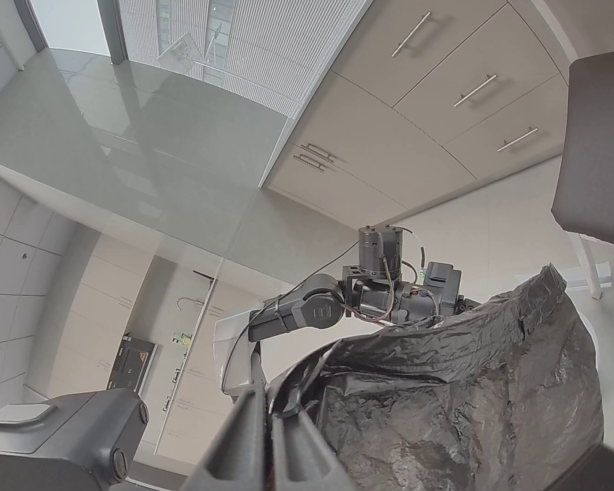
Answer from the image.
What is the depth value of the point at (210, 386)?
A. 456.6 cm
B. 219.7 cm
B
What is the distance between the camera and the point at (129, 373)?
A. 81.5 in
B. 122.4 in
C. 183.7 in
A
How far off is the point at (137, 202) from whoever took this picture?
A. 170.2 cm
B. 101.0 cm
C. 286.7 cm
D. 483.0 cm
B
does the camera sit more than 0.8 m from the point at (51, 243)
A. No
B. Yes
B
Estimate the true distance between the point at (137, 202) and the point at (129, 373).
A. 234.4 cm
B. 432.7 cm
A
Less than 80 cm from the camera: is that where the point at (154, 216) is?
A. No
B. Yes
A
